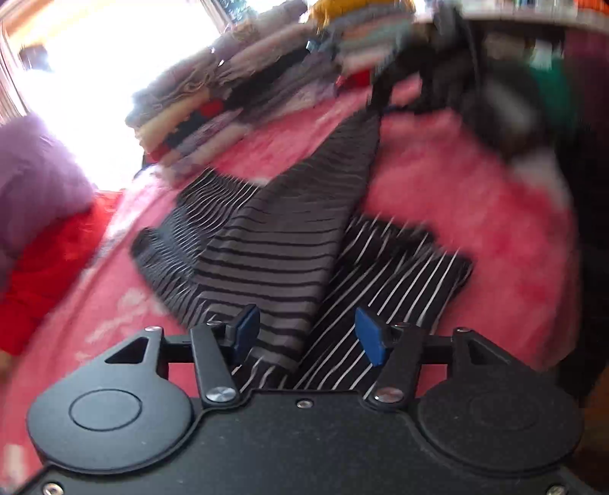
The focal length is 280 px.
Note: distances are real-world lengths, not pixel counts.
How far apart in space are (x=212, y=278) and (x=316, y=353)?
11.3 centimetres

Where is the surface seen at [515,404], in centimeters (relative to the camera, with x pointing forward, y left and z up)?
(4.6, -5.1, -3.9)

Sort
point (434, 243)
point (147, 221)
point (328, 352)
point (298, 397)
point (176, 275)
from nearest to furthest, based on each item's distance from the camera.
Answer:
point (298, 397), point (328, 352), point (434, 243), point (176, 275), point (147, 221)

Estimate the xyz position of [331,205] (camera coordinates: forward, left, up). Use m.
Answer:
(0.240, -0.021, 0.033)

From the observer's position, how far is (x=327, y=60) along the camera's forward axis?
518 mm

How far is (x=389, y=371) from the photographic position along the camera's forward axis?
6.9 centimetres

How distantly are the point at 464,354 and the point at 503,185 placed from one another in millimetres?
186

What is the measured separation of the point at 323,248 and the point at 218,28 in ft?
7.89

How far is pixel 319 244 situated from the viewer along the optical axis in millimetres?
207

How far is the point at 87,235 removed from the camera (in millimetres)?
512

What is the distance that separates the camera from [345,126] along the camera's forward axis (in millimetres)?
330

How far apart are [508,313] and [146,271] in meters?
0.35

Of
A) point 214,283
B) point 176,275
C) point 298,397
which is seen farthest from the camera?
point 176,275

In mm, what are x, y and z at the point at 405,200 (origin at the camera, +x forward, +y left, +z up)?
(235, -87, 38)

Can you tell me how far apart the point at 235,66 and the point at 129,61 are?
2.12m

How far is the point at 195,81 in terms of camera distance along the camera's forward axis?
0.47 meters

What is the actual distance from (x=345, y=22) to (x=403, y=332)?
0.59m

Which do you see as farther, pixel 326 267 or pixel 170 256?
pixel 170 256

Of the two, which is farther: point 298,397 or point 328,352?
point 328,352

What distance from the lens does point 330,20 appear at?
439 mm

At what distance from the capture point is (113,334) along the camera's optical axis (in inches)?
9.87

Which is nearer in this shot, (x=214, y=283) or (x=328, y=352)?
(x=328, y=352)

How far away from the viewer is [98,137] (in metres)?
1.66
